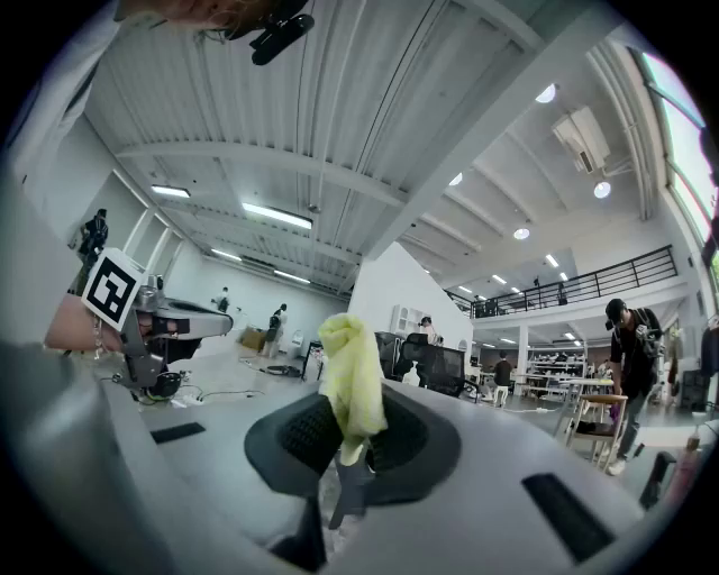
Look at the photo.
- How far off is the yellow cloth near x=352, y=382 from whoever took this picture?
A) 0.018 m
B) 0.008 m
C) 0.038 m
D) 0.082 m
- D)
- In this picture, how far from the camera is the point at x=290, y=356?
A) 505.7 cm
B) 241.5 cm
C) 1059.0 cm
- A)
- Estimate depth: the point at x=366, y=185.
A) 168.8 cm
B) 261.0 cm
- A)
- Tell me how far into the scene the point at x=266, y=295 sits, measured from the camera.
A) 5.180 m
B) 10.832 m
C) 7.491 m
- A)
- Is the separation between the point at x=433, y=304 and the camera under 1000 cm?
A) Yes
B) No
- A)
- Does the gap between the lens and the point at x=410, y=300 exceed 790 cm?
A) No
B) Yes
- A)
